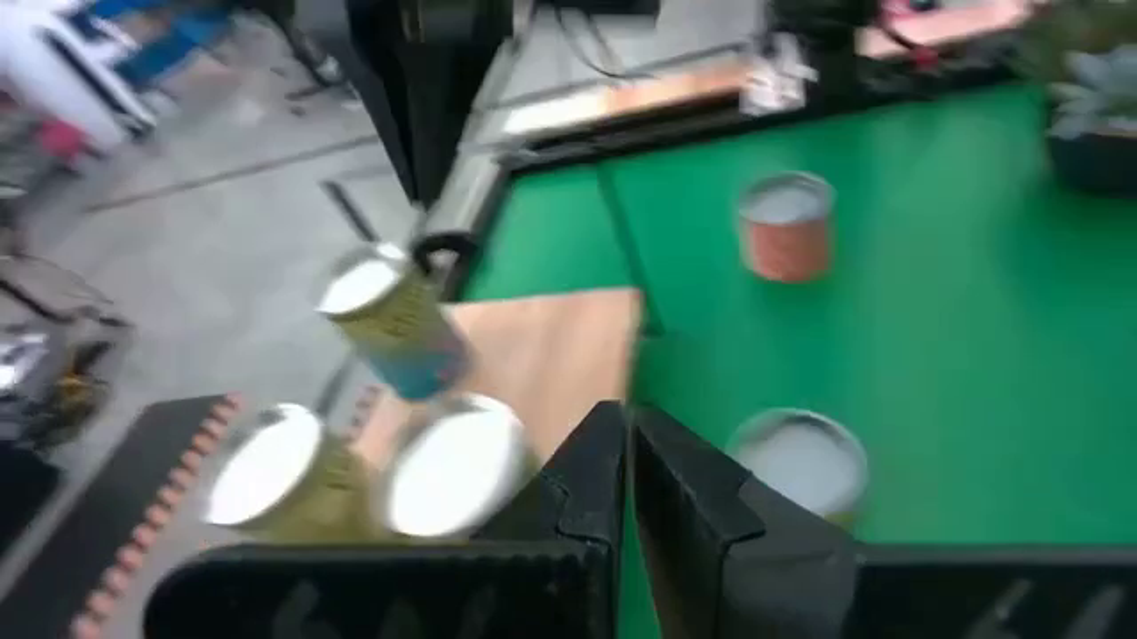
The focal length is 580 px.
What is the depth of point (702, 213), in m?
0.53
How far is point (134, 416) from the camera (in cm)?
218.2
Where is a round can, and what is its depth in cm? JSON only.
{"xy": [381, 299], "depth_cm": 35.6}
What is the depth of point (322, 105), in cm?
394.8
